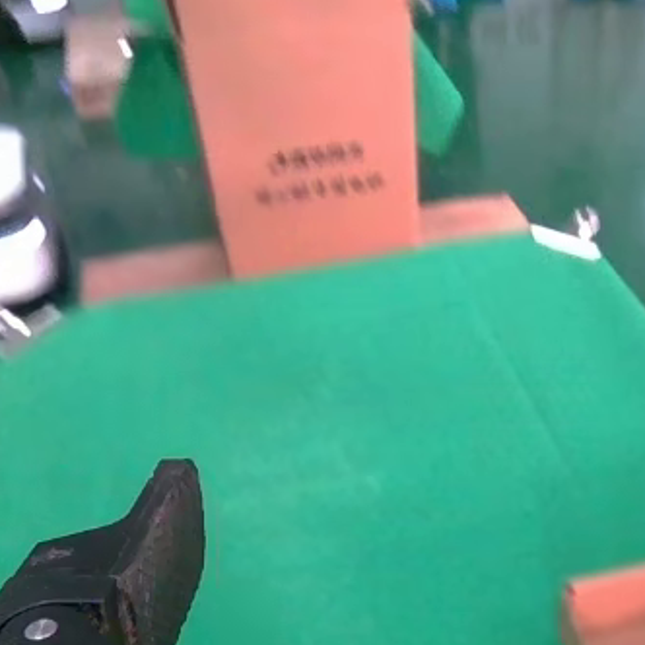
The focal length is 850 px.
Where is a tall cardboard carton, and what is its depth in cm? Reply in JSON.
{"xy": [305, 111], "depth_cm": 158.8}
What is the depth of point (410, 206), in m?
1.79
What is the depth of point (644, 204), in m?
2.40
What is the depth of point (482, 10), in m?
3.75
